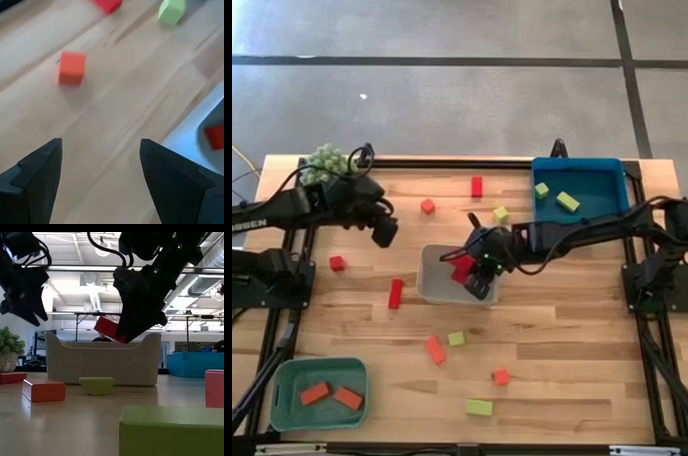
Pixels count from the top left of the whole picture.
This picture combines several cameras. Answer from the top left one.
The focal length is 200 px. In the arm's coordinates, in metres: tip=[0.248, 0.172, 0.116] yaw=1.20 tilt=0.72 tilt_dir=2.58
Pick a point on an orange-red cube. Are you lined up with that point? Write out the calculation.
Orange-red cube: pixel (71, 66)
Spot straight below the gripper: (77, 171)
Gap right in the image ≈ -0.012 m
Gap up in the image ≈ 0.117 m
Image right, in the arm's axes = (cos(yaw), sin(yaw)) = (cos(1.20), sin(1.20)) = (0.362, 0.932)
Image up, in the arm's axes = (-sin(yaw), cos(yaw)) = (-0.932, 0.362)
Move = gap right × image right + gap up × image up = -0.012 × (0.362, 0.932) + 0.117 × (-0.932, 0.362) = (-0.113, 0.031) m
New position = tip + move = (0.248, 0.172) + (-0.113, 0.031) = (0.135, 0.203) m
Length of the move = √((-0.113)² + 0.031²) = 0.117 m
Lined up (within 0.02 m)? 0.117 ≥ 0.02, so no
